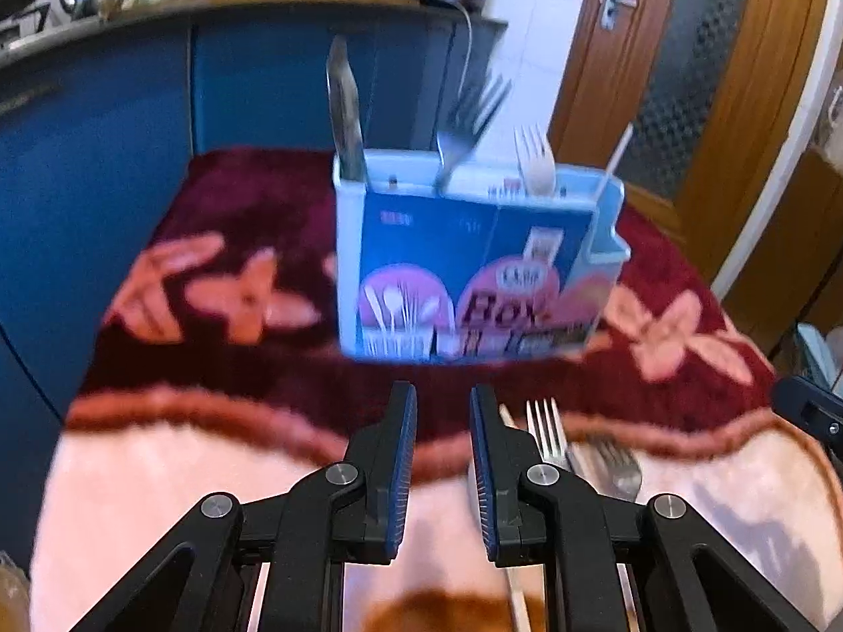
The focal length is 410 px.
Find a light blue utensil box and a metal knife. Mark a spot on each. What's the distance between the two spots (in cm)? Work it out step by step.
Light blue utensil box: pixel (476, 259), depth ≈ 21.5 cm
Metal knife: pixel (343, 119), depth ≈ 21.5 cm
Difference in the image plane ≈ 11.0 cm
Depth difference = 21.5 − 21.5 = 0.0 cm
Distance = √(difference in the image plane² + depth difference²) = √(11.0² + 0.0²) = 11.0 cm
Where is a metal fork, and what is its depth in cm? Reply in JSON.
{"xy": [466, 125], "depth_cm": 23.2}
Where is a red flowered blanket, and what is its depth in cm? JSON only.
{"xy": [241, 245], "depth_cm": 31.1}
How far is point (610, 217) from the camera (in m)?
0.279
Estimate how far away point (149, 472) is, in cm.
15.8
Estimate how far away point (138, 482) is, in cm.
15.1
